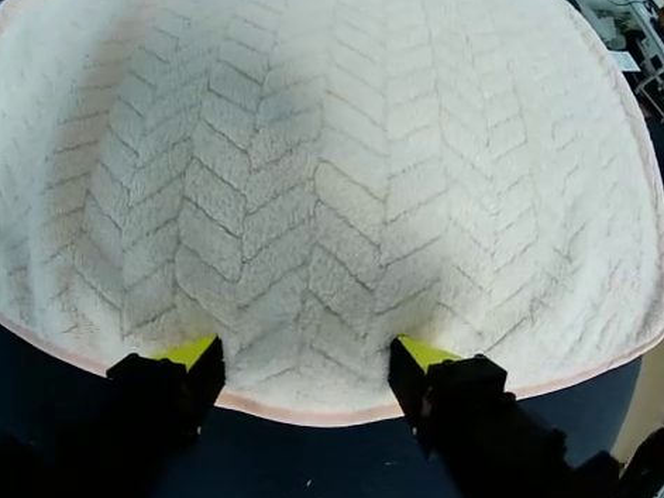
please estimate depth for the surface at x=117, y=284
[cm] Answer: 10.0cm.
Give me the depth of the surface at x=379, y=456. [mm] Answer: 105mm.
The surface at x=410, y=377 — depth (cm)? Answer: 8.3cm.
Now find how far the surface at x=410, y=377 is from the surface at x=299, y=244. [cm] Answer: 6.0cm.
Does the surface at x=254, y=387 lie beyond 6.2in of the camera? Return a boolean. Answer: False
